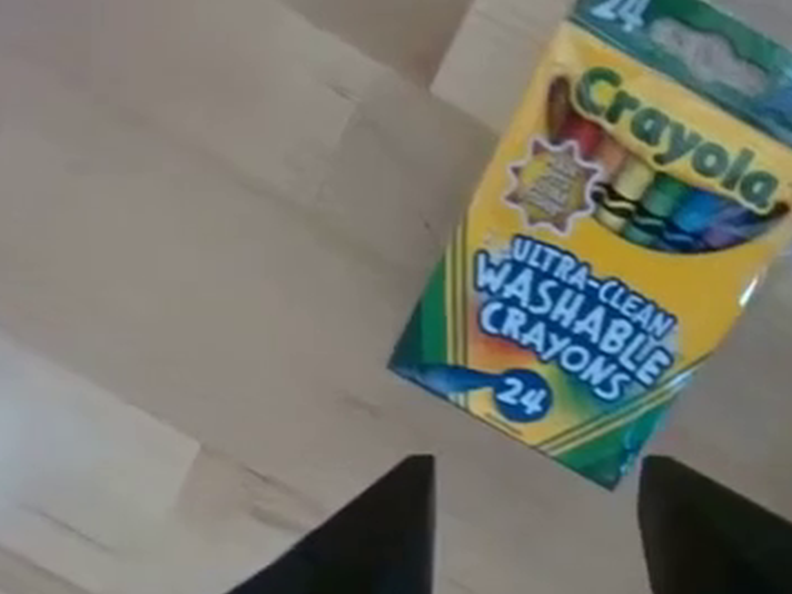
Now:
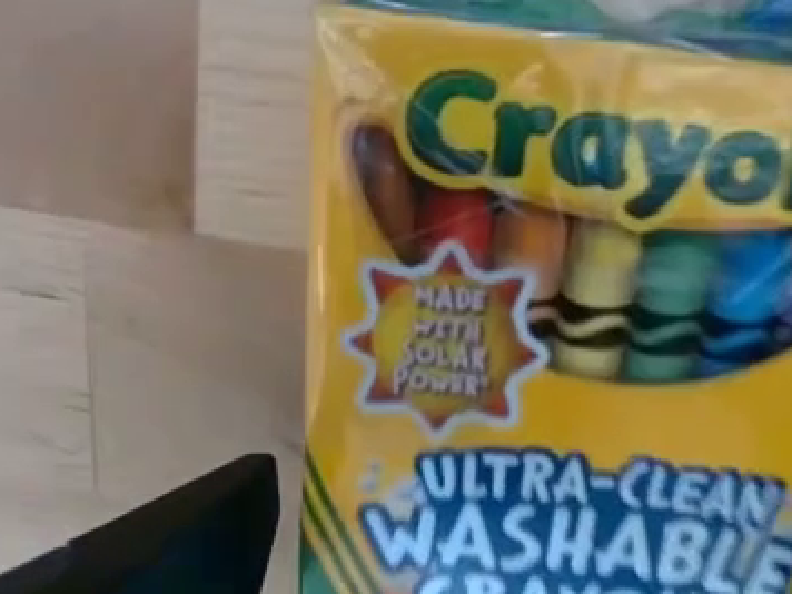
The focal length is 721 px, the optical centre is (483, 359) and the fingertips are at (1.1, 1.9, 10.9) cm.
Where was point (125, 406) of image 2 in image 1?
[352, 170]
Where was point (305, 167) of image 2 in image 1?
[526, 83]
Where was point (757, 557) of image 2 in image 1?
[650, 354]
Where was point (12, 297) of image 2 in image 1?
[322, 87]
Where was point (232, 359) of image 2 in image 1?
[423, 171]
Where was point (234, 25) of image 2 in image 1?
out of view
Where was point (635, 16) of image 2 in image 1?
[703, 78]
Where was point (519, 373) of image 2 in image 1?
[578, 213]
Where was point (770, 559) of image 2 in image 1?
[656, 358]
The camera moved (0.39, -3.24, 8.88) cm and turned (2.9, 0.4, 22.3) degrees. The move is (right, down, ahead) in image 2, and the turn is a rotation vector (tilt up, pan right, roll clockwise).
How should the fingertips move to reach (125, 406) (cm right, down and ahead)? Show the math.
In image 1: (352, 170)
Lens distortion: small
Without the rotation = (352, 170) rotated by (-2.9, -0.4, -22.3) degrees = (294, 271)
Shift in x = 294 − 125 = 169 px
Pixels from centre = 294 − 483 = -189 px
Depth = (focal length × move right − pixels from centre × move ahead) / shift = (721 × 0.39 − (-189) × 8.88) / 169 = (281.19 − (-1678.32)) / 169 = 1959.51 / 169 = 11.6 cm
Right of the camera = (x − centre x) × depth / focal length = (125 − 483) × 11.6 / 721 = -5.8 cm
Down from the camera = (y − centre y) × depth / focal length = (406 − 359) × 11.6 / 721 = 0.8 cm
From the fingertips = (right, down, depth) − fingertips = (-5.8, 0.8, 11.6) − (1.1, 1.9, 10.9) = (-6.9, -1.1, 0.7) cm
Would closing now pinch that exact spot? no
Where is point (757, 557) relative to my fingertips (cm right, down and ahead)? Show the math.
In image 1: (650, 354)
Lens distortion: small
Without the rotation = (650, 354) rotated by (-2.9, -0.4, -22.3) degrees = (637, 328)
Shift in y = 328 − 557 = -229 px
Pixels from centre = 328 − 359 = -31 px
Depth = (focal length × move down − pixels from centre × move ahead) / shift = (721 × (-3.24) − (-31) × 8.88) / (-229) = (-2336.04 − (-275.28)) / (-229) = -2060.76 / (-229) = 9.0 cm
Right of the camera = (x − centre x) × depth / focal length = (757 − 483) × 9.0 / 721 = 3.4 cm
Down from the camera = (y − centre y) × depth / focal length = (557 − 359) × 9.0 / 721 = 2.5 cm
From the fingertips = (right, down, depth) − fingertips = (3.4, 2.5, 9.0) − (1.1, 1.9, 10.9) = (2.3, 0.6, -1.9) cm
Would closing now pinch that exact spot? maybe
